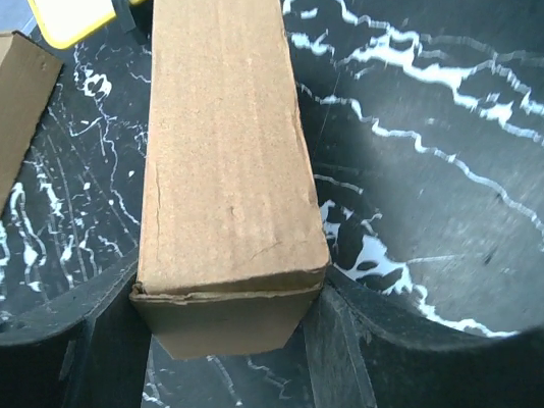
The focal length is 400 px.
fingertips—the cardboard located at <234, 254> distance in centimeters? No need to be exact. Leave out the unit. 5
